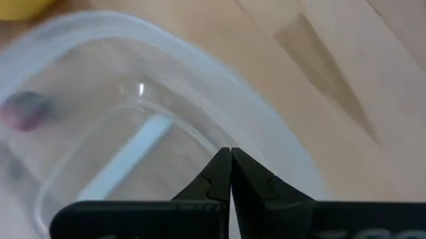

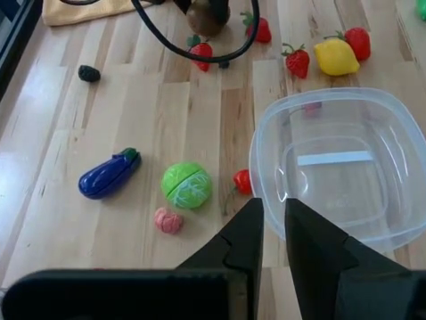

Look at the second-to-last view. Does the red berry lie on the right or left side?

Left

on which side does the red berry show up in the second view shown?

Right

